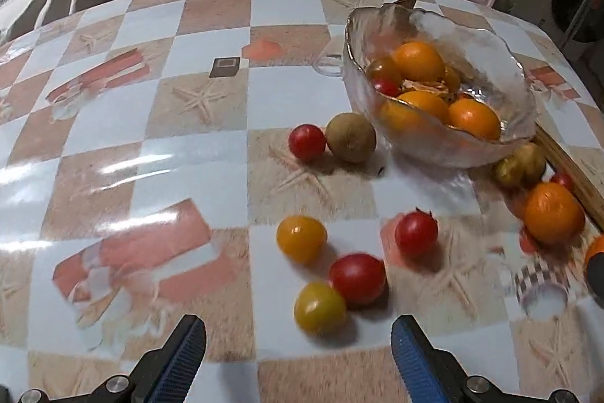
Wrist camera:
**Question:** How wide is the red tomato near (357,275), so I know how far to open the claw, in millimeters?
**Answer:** 24 millimeters

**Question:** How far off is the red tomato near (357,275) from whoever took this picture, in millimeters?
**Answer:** 130 millimeters

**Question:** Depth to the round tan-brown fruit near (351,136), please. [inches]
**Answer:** 6.2 inches

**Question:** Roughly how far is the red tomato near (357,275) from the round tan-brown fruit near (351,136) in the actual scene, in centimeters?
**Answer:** 7.2 centimeters

